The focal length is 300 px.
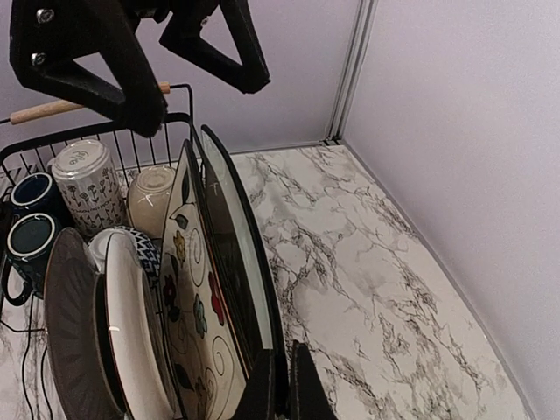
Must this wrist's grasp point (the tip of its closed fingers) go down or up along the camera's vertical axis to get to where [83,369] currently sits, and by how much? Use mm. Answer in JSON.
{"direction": "down", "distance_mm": 57}

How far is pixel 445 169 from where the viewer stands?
1.490ft

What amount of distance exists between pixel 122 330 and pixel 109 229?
0.226 m

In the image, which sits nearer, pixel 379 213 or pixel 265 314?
pixel 265 314

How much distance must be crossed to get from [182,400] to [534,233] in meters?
0.484

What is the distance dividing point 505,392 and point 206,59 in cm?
54.4

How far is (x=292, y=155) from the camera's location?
25.03 inches

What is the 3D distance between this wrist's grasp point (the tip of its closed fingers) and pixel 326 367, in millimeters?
286

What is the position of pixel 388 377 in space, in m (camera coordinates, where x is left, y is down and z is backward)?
(-0.147, 0.215, -0.324)

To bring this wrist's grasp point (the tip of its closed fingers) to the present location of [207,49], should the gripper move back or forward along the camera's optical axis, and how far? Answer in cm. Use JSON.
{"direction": "forward", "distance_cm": 5.4}

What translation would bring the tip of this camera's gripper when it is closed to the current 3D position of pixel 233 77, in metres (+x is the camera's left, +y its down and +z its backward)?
(0.021, -0.118, -0.049)

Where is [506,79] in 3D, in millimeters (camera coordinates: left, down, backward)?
(-327, -181, -308)

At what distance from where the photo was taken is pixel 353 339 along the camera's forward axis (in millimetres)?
361

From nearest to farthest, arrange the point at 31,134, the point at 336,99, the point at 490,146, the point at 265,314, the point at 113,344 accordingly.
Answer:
the point at 265,314 < the point at 113,344 < the point at 490,146 < the point at 31,134 < the point at 336,99

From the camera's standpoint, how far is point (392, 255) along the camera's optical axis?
0.472 metres

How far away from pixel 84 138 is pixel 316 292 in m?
0.407

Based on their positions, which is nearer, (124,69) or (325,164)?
(124,69)

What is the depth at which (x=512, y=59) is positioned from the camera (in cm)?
28.8

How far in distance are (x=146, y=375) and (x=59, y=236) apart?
0.387 feet

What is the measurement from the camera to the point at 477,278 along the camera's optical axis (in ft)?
1.346

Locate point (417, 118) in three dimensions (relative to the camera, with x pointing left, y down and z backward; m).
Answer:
(-0.266, -0.165, -0.494)

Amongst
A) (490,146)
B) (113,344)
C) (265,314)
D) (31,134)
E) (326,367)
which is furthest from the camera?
(31,134)

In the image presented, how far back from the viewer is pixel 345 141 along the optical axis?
0.733 meters

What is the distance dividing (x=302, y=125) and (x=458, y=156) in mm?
399

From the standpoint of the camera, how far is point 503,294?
14.18 inches

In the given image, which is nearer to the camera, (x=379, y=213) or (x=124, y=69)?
(x=124, y=69)

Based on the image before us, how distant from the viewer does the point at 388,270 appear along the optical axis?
0.448 m
